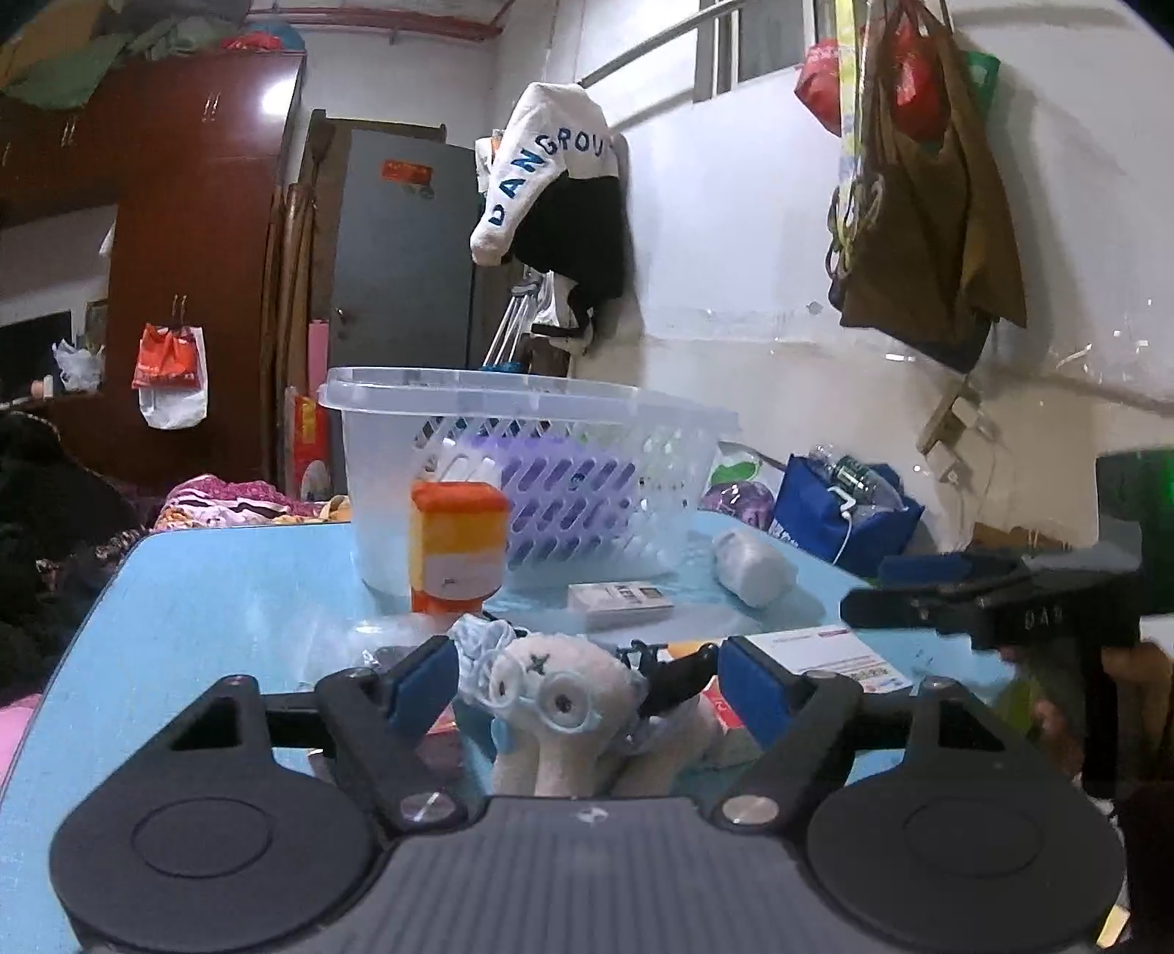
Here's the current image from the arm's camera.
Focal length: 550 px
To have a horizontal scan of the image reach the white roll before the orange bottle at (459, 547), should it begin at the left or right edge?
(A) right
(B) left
(A) right
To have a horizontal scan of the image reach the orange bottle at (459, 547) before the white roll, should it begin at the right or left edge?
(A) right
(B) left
(B) left
